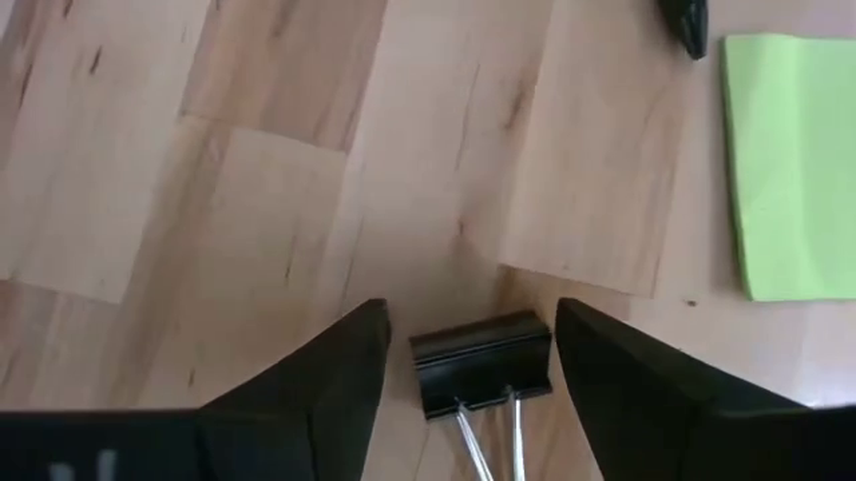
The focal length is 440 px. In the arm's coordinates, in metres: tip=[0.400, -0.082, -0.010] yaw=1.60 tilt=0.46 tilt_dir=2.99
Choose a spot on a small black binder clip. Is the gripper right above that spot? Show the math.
Small black binder clip: at (482, 361)
Going straight down, the gripper lands at: (477, 314)
Offset right in the image ≈ 0.001 m
Offset up in the image ≈ -0.011 m
Image right, in the arm's axes = (cos(yaw), sin(yaw)) = (cos(1.60), sin(1.60)) = (-0.029, 1.000)
Image up, in the arm's axes = (-sin(yaw), cos(yaw)) = (-1.000, -0.029)
Move = offset right × image right + offset up × image up = 0.001 × (-0.029, 1.000) + (-0.011) × (-1.000, -0.029) = (0.011, 0.001) m
New position = tip + move = (0.400, -0.082) + (0.011, 0.001) = (0.411, -0.081) m
Distance to move = √(0.011² + 0.001²) = 0.011 m
Lined up (within 0.02 m)? 0.011 < 0.02, so yes
